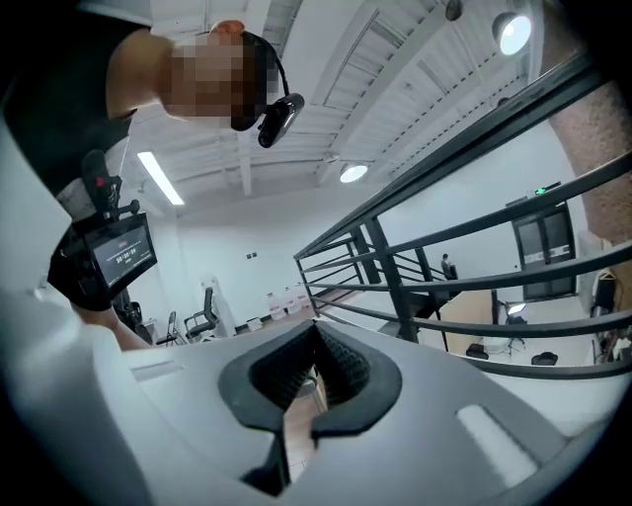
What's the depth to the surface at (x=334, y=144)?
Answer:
2.707 m.
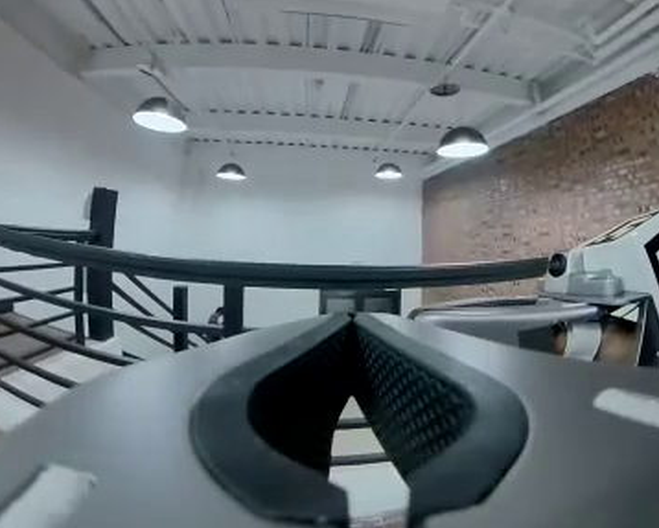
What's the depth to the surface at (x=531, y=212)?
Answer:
2.966 m.
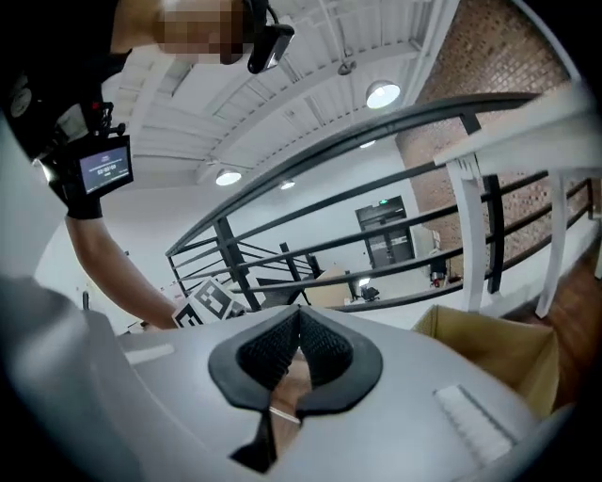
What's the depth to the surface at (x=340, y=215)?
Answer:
5.546 m.
